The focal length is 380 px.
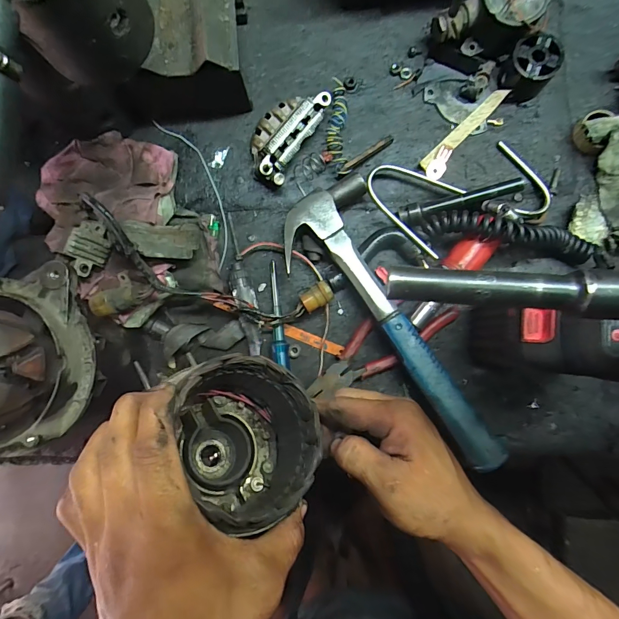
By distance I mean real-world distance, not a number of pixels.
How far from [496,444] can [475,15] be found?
0.445 metres

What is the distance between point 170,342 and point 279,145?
248 mm

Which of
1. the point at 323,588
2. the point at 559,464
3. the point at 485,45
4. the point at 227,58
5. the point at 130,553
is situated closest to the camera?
the point at 130,553

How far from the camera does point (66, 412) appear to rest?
30.2cm

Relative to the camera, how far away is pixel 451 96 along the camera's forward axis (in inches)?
17.05

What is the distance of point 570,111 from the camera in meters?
0.436

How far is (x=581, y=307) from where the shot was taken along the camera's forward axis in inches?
4.65

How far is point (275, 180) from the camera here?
1.355ft

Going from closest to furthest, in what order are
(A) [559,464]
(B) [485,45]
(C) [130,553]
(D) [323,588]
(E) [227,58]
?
(C) [130,553] → (E) [227,58] → (B) [485,45] → (D) [323,588] → (A) [559,464]

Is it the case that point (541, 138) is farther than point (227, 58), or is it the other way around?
point (541, 138)

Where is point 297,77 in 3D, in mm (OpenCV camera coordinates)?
(-14, -275, 447)

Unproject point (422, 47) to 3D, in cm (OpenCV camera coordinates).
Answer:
(13.1, -30.4, 43.6)

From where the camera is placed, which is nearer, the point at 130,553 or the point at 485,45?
the point at 130,553

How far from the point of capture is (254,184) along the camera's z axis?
0.441 meters

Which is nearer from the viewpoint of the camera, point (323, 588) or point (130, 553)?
point (130, 553)

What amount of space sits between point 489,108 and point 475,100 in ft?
0.060

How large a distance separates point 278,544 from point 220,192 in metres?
0.362

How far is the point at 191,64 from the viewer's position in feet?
1.212

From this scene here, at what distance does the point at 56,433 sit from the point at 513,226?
0.444 metres

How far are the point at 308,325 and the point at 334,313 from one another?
0.033 metres

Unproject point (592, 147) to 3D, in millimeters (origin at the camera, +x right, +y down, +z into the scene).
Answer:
(312, -179, 415)

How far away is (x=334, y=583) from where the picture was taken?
48.6 centimetres

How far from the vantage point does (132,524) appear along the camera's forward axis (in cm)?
18.5
